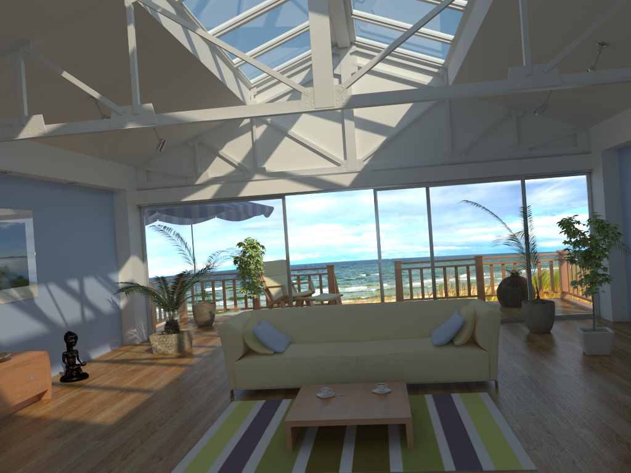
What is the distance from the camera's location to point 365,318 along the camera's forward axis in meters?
5.28

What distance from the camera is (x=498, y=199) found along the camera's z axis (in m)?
7.52

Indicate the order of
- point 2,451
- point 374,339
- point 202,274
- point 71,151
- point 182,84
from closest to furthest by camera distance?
1. point 2,451
2. point 374,339
3. point 182,84
4. point 71,151
5. point 202,274

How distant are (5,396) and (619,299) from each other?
694 cm

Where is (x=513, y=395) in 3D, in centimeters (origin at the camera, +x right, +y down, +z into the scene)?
(156, 126, 431)

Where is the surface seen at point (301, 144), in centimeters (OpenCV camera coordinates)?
(-20, -132, 785)

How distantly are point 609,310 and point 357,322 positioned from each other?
3.84 metres

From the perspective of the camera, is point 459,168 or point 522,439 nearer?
point 522,439

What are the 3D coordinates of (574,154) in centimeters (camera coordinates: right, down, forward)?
(352, -111, 742)

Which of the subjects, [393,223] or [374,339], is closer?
[374,339]

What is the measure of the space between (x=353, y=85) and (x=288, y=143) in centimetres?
124

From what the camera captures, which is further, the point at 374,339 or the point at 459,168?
the point at 459,168

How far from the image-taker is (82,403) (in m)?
4.94

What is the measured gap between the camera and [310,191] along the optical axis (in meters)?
7.78

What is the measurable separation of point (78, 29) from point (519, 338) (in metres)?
5.50

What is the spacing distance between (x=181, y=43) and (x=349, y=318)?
306cm

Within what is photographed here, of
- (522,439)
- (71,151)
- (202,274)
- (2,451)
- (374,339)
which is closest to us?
(522,439)

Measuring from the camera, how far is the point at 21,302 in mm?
5653

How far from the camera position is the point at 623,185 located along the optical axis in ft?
22.5

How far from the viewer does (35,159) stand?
572 cm

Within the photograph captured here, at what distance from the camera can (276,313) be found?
5.47m

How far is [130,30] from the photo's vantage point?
3.95m

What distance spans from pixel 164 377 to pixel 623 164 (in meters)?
6.03
